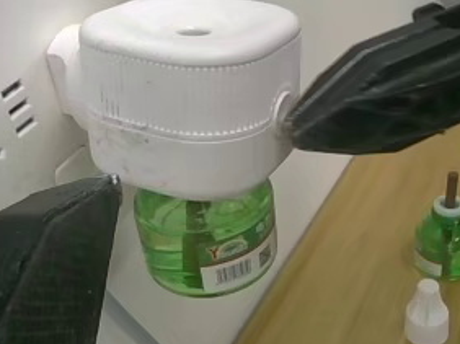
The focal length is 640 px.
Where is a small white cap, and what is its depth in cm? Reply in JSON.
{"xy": [424, 315], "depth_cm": 37.2}
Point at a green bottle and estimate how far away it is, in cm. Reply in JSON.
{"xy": [206, 235], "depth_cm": 18.6}
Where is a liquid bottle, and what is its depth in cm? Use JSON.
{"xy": [446, 238], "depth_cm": 41.3}
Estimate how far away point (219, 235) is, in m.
0.185
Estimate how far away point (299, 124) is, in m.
0.165
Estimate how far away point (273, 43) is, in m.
0.156
